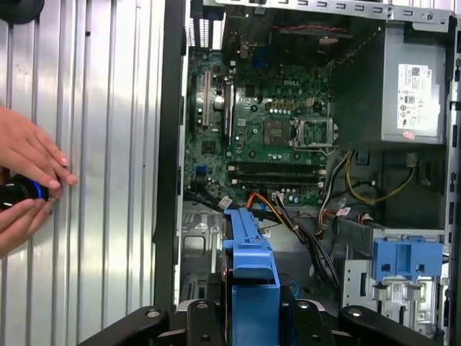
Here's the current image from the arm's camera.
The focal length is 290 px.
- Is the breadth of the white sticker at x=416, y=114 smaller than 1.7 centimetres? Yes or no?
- No
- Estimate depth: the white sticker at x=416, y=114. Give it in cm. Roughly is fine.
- About 34 centimetres
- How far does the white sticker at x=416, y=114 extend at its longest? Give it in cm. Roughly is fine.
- About 8 centimetres
